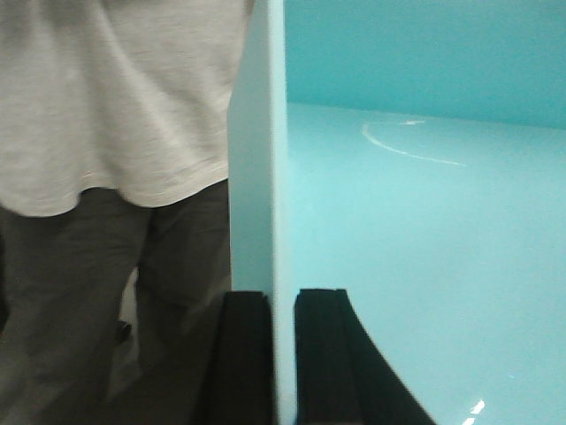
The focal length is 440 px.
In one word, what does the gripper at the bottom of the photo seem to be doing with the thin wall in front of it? Grasping
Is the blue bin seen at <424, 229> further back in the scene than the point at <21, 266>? No
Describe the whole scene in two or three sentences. A smooth, light blue container fills the right side of the photo, with its thin wall edge running down the middle. Black gripper fingers are at the bottom, on either side of that edge. On the left, a blurry person in a light grey top and dark trousers stands in the background.
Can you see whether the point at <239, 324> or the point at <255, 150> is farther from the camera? The point at <255, 150>
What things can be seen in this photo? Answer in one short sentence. A light blue container with a thin wall, black gripper fingers, and a person in a grey top and dark trousers are in view.
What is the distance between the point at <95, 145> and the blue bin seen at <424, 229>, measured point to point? 386mm
